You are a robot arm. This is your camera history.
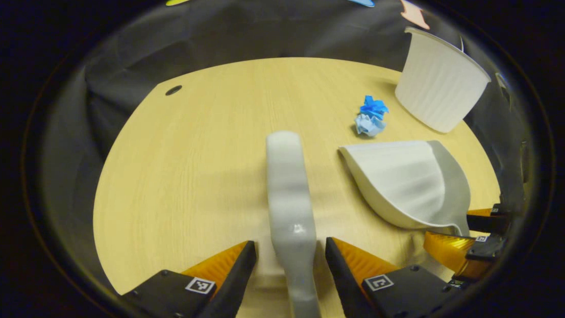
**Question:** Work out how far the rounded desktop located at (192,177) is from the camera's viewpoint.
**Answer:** Looks like 20.6 cm.

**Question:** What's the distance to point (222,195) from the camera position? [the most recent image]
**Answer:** Depth: 19.0 cm.

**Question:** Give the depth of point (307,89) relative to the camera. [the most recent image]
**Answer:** About 33.2 cm from the camera.

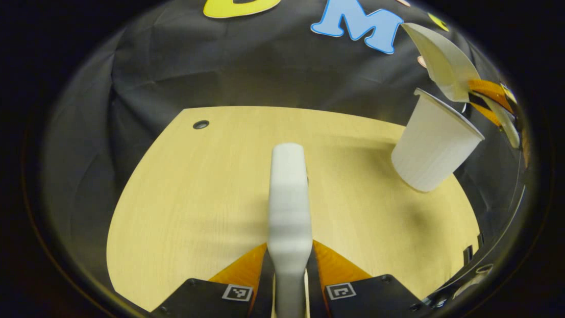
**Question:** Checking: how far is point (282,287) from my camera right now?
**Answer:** Close to 8.5 cm.

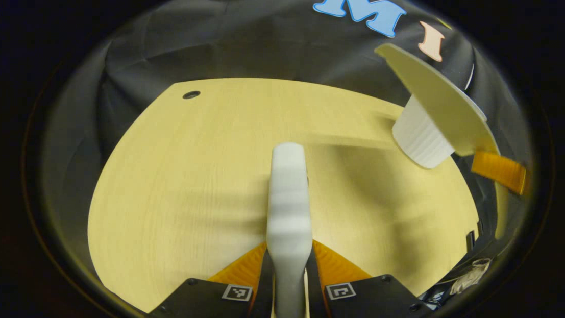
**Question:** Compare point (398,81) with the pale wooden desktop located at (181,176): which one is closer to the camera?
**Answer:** The pale wooden desktop located at (181,176) is closer.

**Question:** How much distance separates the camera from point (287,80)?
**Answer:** That's 54.2 cm.

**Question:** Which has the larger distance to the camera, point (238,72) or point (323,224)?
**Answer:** Point (238,72), by depth.

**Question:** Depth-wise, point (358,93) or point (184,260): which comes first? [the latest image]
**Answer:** Point (184,260) is closest.

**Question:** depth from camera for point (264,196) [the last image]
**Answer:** 22.8 cm or so.

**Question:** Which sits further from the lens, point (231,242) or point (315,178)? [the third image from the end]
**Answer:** Point (315,178), by depth.

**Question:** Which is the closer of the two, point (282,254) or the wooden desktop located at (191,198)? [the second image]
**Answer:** Point (282,254) is nearer the lens.

